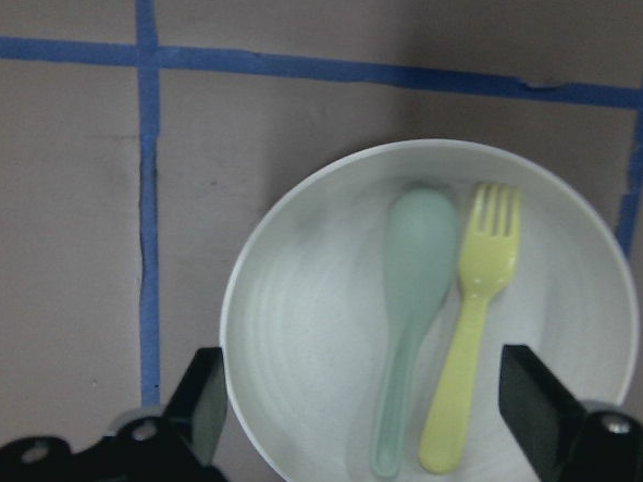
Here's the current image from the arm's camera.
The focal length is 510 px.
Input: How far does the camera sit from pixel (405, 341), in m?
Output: 0.272m
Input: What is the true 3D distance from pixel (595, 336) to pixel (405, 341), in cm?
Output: 9.6cm
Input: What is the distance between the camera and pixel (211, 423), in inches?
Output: 5.0in
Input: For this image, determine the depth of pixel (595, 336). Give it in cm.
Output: 25.8cm
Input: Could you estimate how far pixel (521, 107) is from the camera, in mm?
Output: 246mm
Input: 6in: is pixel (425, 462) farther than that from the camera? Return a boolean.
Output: true
